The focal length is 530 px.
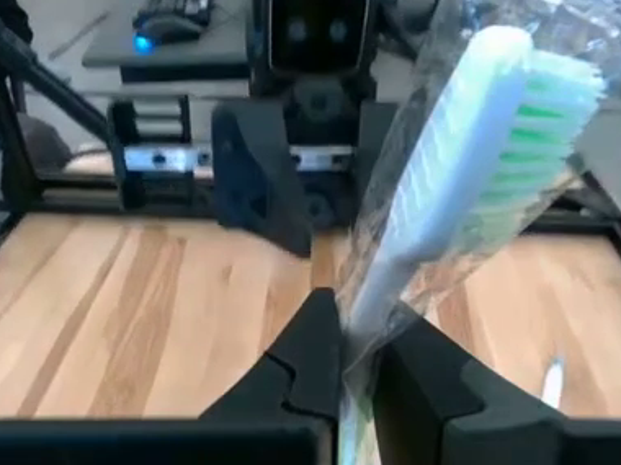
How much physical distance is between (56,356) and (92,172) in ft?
0.972

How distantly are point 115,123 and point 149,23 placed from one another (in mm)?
829

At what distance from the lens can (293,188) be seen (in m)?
0.194

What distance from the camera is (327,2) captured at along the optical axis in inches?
8.55

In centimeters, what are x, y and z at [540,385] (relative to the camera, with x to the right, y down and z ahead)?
(20.1, 13.4, 46.8)

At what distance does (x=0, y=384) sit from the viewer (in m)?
0.453

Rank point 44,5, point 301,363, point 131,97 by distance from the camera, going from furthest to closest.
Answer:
1. point 44,5
2. point 131,97
3. point 301,363

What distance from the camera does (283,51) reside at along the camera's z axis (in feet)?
0.753

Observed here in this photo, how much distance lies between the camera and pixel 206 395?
1.480 feet

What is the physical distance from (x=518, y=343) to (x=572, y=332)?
0.060 m

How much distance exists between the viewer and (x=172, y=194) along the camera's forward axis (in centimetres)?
24.9

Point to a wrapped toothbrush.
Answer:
(474, 146)

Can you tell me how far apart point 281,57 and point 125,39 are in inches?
32.89

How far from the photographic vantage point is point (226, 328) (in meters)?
0.511

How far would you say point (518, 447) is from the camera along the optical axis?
0.042m

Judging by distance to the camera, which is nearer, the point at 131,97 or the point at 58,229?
the point at 131,97

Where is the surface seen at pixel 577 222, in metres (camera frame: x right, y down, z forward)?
(0.319, -0.012, 0.636)

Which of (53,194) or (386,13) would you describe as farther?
(53,194)
